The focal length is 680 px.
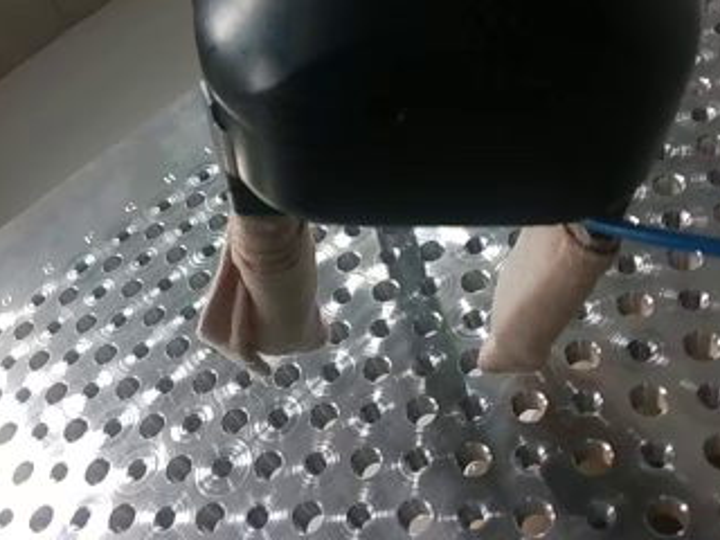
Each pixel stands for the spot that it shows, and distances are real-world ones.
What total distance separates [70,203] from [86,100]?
176.8 centimetres

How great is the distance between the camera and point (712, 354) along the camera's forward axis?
6.52 inches

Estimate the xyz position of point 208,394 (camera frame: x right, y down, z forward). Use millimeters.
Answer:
(-47, 38, 210)

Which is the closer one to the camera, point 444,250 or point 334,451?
point 334,451

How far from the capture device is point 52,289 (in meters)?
0.269

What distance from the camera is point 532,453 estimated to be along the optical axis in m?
0.165

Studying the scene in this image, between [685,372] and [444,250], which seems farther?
[444,250]

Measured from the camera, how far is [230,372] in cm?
21.2

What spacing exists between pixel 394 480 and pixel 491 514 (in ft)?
0.085

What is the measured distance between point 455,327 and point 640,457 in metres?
0.061

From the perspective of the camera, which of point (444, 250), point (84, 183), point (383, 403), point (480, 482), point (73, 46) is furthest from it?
point (73, 46)

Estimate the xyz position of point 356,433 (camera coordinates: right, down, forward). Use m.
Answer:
(-0.001, 0.044, 0.184)

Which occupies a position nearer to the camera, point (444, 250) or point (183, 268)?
point (444, 250)

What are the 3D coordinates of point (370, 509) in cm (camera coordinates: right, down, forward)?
(0.3, 6.0, 16.9)

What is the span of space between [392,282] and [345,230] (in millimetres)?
32

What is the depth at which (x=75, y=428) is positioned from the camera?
0.720 ft

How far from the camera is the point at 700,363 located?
16.5 cm

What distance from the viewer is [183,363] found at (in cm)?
22.2

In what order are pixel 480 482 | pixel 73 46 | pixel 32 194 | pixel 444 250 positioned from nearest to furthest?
pixel 480 482
pixel 444 250
pixel 32 194
pixel 73 46

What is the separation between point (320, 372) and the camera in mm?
201

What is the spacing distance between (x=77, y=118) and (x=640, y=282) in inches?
74.74

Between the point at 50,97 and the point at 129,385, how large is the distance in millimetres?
2006

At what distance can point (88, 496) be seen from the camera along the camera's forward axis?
0.201m
